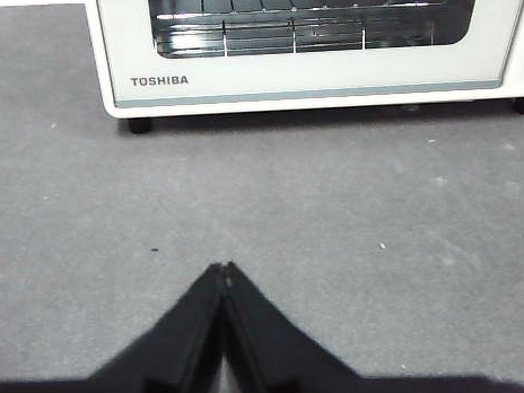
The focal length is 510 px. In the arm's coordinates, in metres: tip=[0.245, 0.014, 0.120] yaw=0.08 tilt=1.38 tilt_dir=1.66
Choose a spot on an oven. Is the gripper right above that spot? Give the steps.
Oven: at (326, 73)
Where the gripper would land: below the picture
Gap right in the picture ~ 0.075 m
Gap up in the picture ~ 0.273 m
Picture right, in the arm's axes = (cos(yaw), sin(yaw)) = (cos(0.08), sin(0.08)) = (0.997, 0.080)
Picture up, in the arm's axes = (-sin(yaw), cos(yaw)) = (-0.080, 0.997)
Move = gap right * picture right + gap up * picture up = 0.075 * (0.997, 0.080) + 0.273 * (-0.080, 0.997) = (0.053, 0.278) m
New position = tip + move = (0.245, 0.014) + (0.053, 0.278) = (0.298, 0.292) m
Distance to move = sqrt(0.053**2 + 0.278**2) = 0.283 m
Lined up (within 0.02 m)? 0.283 >= 0.02, so no
